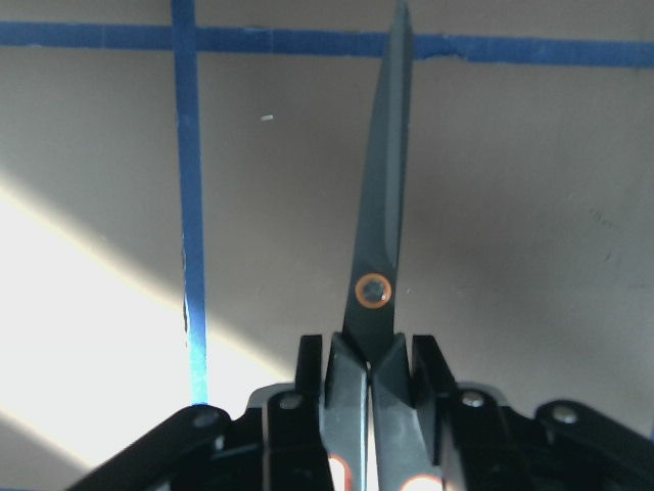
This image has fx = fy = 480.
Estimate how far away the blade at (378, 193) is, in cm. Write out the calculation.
True span ≈ 9.4 cm
Endpoints: (366, 361), (390, 33)
Span in pixels = √((390 − 366)² + (361 − 33)²) = 329 px
Distance from the camera = focal length × true span / span in pixels = 480 × 9.4 / 329 = 13.7 cm
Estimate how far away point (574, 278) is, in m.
0.223
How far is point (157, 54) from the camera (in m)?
0.204
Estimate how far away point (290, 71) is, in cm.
20.4
